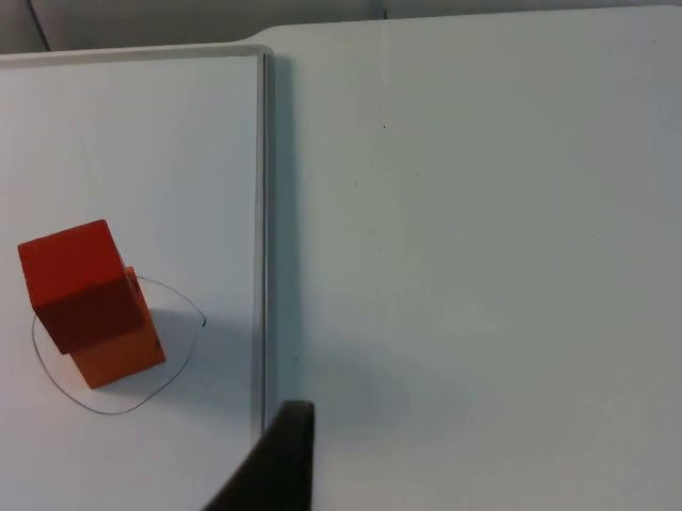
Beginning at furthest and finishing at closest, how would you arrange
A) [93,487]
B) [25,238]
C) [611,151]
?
[611,151]
[25,238]
[93,487]

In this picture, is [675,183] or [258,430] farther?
[675,183]

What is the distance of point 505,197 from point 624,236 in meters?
0.094

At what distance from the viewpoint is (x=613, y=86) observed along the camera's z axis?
0.620 meters

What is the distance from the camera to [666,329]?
0.442 metres

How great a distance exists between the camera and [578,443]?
0.392 metres

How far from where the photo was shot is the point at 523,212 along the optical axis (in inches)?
20.42

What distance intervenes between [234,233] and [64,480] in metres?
0.211

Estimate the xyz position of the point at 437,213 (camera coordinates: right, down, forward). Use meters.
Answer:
(0.079, -0.049, 0.521)

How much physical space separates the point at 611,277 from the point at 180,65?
455mm

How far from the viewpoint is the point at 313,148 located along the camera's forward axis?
580 mm

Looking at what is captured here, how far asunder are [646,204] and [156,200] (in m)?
0.393

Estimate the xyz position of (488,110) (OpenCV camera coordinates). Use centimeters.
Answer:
(13.8, -15.2, 60.5)

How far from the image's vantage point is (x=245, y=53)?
0.668 metres

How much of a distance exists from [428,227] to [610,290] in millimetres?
139

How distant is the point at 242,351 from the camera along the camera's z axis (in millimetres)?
437

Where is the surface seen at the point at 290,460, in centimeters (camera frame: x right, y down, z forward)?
(-0.7, 2.6, 9.1)

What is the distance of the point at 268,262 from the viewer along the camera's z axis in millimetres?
487

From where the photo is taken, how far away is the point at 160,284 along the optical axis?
0.475 meters

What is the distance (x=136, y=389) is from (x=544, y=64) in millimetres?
492

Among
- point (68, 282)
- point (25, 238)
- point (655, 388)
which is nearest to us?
point (68, 282)

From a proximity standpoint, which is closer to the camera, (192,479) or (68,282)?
(68,282)

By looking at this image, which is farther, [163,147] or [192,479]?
[163,147]
